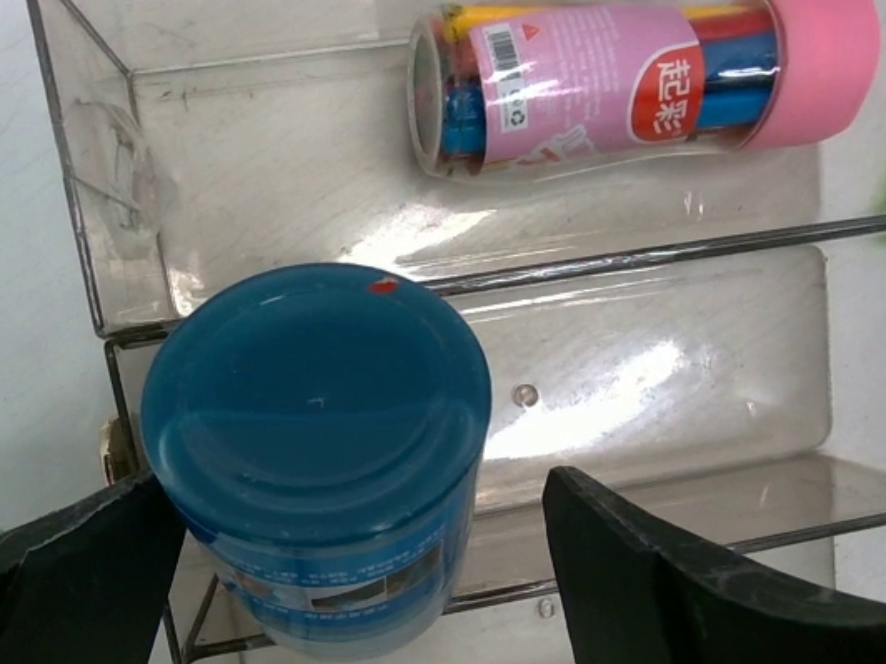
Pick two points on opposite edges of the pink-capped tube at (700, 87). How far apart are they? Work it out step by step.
Physical size ≈ 12.7 cm
Edges: (406, 91), (869, 86)
Apparent size = √((869 − 406)² + (91 − 86)²) = 463 px
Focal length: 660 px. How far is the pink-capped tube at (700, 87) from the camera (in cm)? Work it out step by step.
Depth = focal length × physical size / apparent size = 660 × 12.7 / 463 = 18.1 cm
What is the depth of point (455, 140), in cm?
16.7
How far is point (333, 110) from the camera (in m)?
0.203
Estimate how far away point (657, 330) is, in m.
0.224
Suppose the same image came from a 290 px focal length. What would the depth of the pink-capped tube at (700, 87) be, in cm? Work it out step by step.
Depth = focal length × physical size / apparent size = 290 × 12.7 / 463 = 8.0 cm
